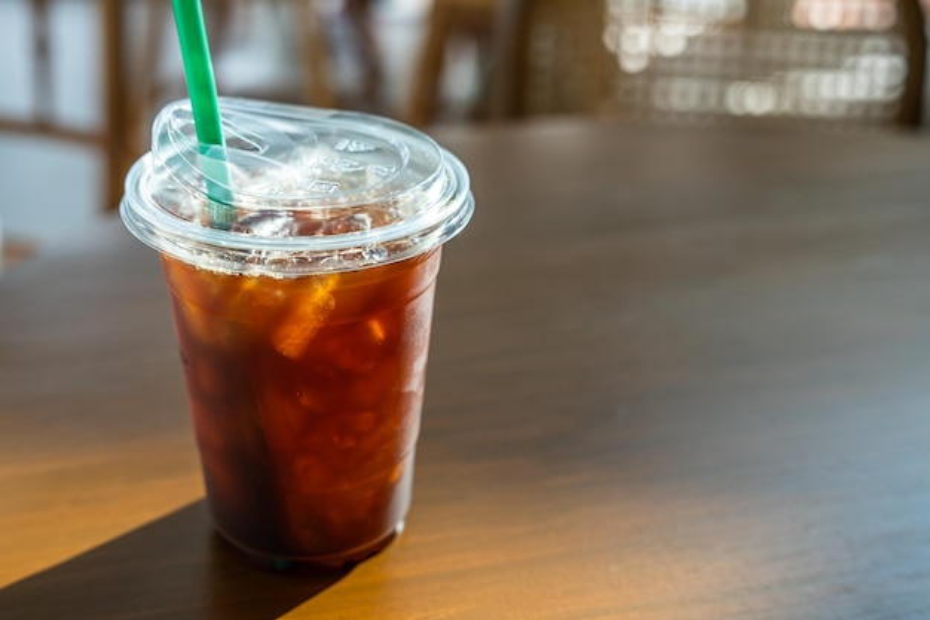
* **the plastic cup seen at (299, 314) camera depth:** 40.6 cm
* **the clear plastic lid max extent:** 9.8 cm
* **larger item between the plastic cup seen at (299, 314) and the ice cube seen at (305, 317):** The plastic cup
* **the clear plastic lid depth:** 40.9 cm
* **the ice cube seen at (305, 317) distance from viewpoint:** 40.7 cm
